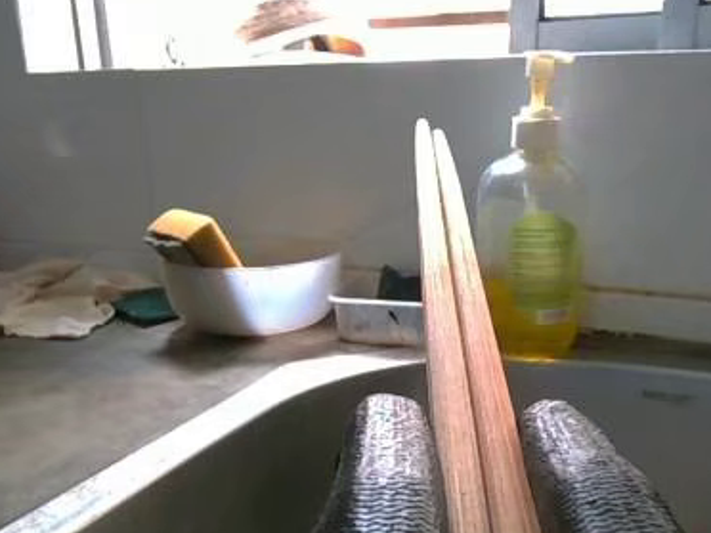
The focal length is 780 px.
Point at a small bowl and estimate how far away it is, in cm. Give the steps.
Position in the image: (280, 293)
Opposite edges: (165, 288), (333, 288)
Size in the image = 333 − 165 = 168 px
True size ≈ 12.3 cm
Distance from the camera = focal length × true size ÷ size in the image = 780 × 12.3 ÷ 168 = 57.1 cm
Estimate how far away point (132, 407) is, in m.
0.45
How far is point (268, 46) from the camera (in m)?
0.88
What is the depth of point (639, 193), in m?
0.53
